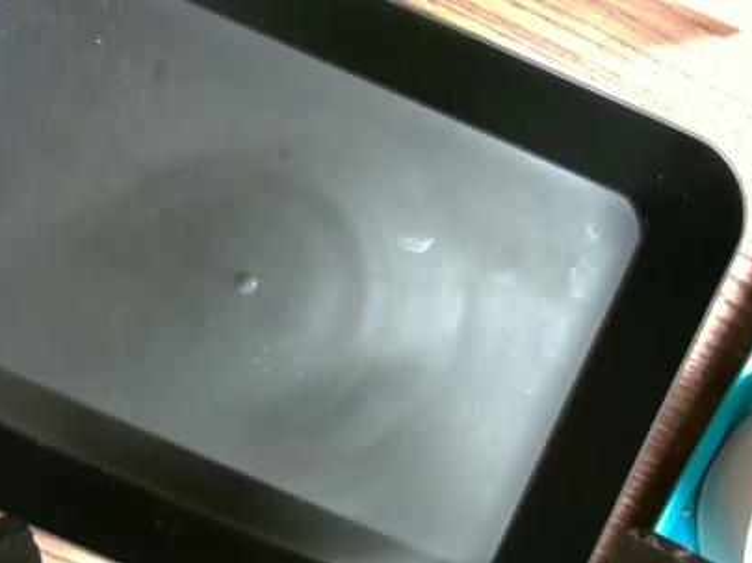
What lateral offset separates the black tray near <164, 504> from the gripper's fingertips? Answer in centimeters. Maybe 5.9 cm to the left.
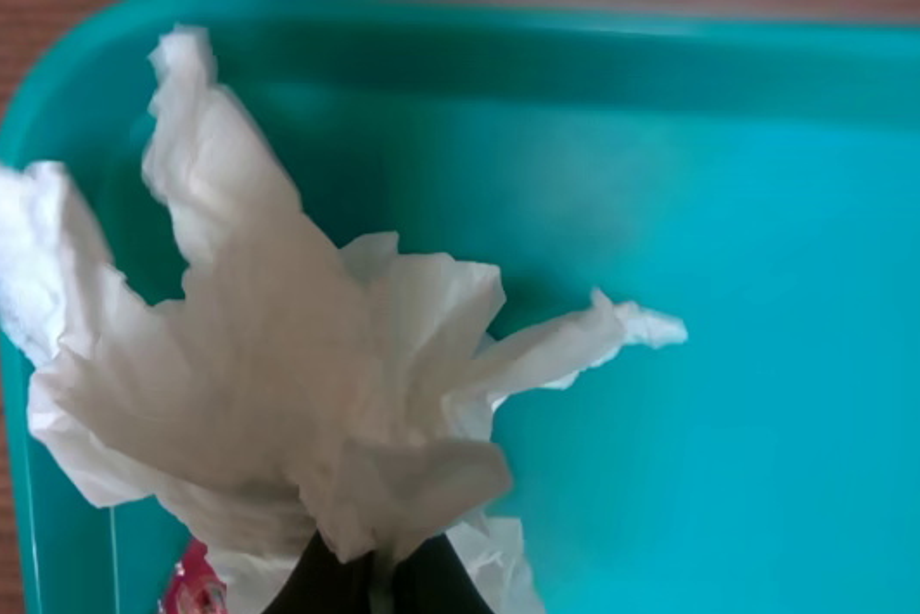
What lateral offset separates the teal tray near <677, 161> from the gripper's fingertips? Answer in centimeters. Maybe 6.2 cm to the right.
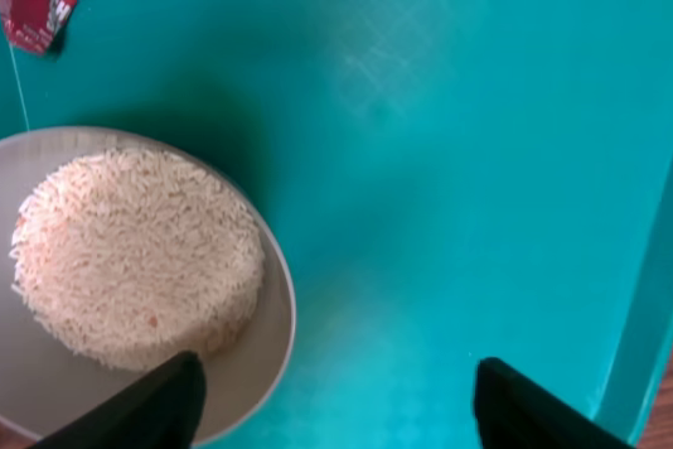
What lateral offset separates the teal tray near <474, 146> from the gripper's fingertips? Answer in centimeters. Maybe 5.9 cm to the right.
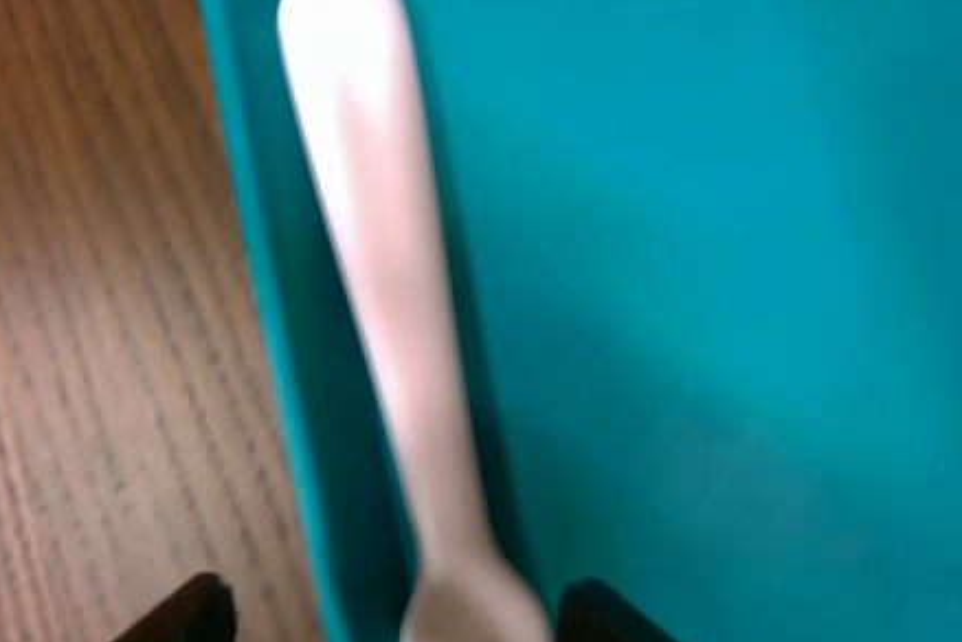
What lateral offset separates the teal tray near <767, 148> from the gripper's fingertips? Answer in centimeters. Maybe 6.4 cm to the right.
